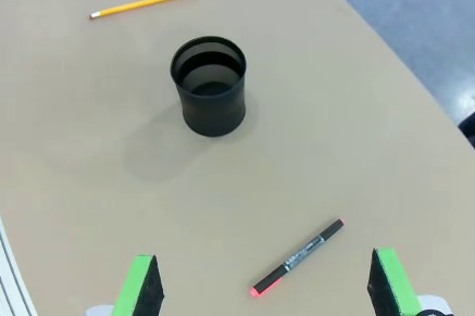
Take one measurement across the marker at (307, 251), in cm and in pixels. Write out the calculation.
Real size ≈ 13.3 cm
Endpoints: (252, 295), (343, 223)
Apparent size = √((343 − 252)² + (295 − 223)²) = 116 px
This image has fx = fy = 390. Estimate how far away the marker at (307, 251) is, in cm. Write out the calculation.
Distance = focal length × real size ÷ apparent size = 390 × 13.3 ÷ 116 = 44.7 cm
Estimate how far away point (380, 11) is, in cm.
186.4
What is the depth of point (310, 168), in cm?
48.1
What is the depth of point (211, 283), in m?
0.423
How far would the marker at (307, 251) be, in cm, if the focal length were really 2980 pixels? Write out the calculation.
Distance = focal length × real size ÷ apparent size = 2980 × 13.3 ÷ 116 = 341.7 cm
